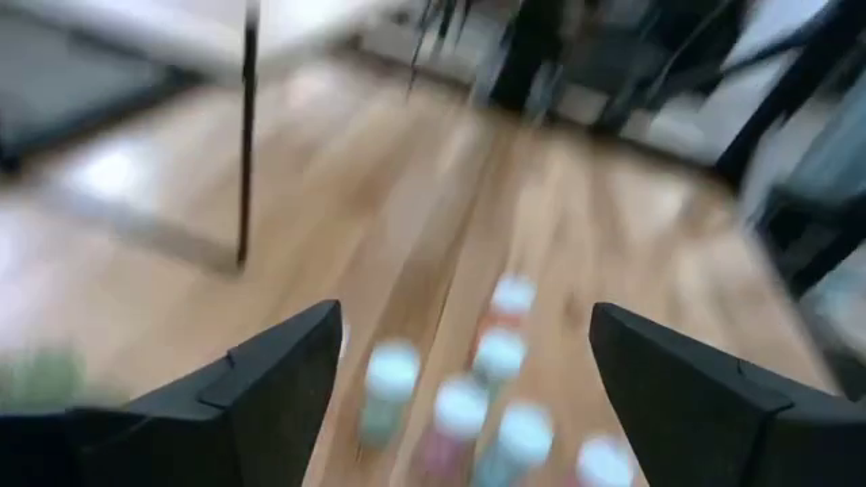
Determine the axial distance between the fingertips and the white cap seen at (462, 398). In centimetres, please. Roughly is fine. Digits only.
9
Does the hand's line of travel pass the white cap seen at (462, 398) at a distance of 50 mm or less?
no
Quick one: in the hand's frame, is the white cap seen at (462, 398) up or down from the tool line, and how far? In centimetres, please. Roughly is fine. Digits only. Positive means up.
-9
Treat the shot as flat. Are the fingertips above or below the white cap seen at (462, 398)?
above
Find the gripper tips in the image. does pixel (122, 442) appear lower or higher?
lower
